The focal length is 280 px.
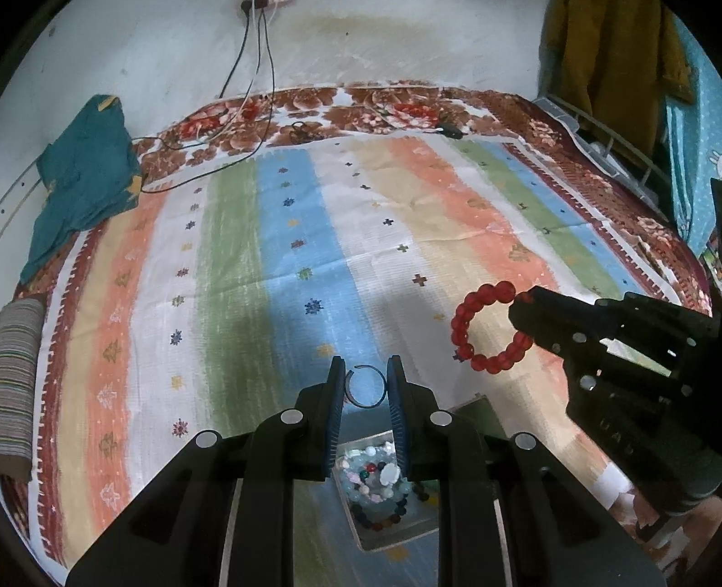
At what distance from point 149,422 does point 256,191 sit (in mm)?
433

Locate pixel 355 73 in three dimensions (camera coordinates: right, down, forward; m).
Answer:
(-0.021, -0.751, 0.739)

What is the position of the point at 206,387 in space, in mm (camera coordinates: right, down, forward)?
(-173, 105, 266)

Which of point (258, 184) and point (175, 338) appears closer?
point (175, 338)

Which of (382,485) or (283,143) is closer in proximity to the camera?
(382,485)

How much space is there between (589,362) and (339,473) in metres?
0.221

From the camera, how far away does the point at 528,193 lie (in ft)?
1.796

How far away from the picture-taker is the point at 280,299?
1.138ft

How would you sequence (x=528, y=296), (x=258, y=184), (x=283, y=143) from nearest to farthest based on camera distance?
(x=528, y=296) < (x=258, y=184) < (x=283, y=143)

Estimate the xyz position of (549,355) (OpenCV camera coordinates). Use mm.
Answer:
(248, 81, 301)

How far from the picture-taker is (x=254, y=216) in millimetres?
444

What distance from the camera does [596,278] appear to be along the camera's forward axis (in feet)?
1.282

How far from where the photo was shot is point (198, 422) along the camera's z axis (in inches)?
9.46

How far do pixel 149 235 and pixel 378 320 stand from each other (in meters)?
0.458

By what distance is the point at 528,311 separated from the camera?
12.8 centimetres

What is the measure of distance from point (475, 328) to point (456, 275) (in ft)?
0.278

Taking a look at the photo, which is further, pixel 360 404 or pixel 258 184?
pixel 258 184

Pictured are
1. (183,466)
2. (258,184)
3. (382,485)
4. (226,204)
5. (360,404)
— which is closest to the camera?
(183,466)

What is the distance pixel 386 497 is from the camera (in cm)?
20.4

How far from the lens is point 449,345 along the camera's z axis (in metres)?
0.312

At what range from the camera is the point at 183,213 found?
0.451 meters

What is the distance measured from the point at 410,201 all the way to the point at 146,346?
479 mm

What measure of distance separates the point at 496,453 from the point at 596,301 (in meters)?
0.110
